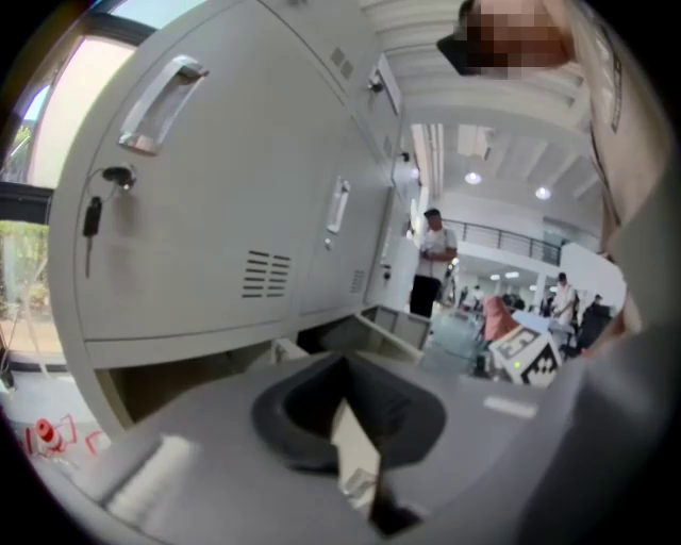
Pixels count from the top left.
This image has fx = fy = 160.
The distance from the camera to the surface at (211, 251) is 13.6 cm.
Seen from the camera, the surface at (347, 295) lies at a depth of 41.9 cm.
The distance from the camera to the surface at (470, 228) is 474.0 cm.
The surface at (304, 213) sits 23.4 cm from the camera.
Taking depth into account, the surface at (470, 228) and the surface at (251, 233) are 677.0 cm apart.
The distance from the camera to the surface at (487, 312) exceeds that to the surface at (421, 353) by 137.0 cm.
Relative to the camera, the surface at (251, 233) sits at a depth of 17.1 cm.
